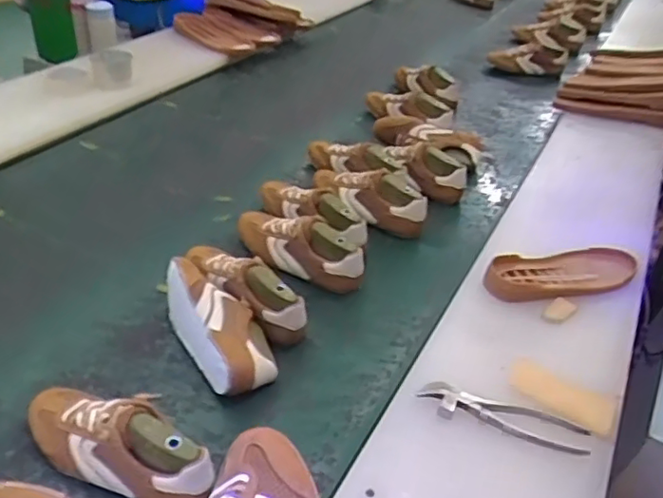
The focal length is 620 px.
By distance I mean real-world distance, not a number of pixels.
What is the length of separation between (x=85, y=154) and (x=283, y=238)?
542mm

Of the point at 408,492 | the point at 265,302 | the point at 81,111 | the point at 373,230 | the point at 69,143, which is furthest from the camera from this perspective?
the point at 81,111

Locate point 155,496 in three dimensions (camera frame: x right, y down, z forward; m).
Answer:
(-0.182, 0.255, 0.636)

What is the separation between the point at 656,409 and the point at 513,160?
0.631 metres

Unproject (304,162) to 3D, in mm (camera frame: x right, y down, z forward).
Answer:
(-58, -184, 1316)

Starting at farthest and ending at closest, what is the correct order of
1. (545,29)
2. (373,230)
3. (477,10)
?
(477,10) > (545,29) > (373,230)

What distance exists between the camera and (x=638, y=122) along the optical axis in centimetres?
142.7

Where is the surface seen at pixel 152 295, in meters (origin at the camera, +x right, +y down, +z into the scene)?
(-0.271, 0.070, 0.931)

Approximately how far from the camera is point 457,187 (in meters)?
1.197

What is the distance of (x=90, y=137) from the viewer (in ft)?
4.221

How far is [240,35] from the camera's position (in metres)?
1.782

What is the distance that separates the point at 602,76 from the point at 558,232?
1.920 feet

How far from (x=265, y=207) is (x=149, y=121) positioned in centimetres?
42.7

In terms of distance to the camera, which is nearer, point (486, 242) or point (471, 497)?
point (471, 497)

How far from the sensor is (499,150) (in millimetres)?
1409

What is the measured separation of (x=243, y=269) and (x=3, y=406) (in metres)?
0.342

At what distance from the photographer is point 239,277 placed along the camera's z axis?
0.872m

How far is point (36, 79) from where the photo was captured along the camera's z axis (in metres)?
1.339

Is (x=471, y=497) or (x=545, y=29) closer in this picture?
(x=471, y=497)

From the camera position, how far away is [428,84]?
1.507m

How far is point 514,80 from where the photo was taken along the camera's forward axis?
1.767 metres

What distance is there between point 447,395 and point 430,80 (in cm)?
98.4

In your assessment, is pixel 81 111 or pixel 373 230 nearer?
pixel 373 230
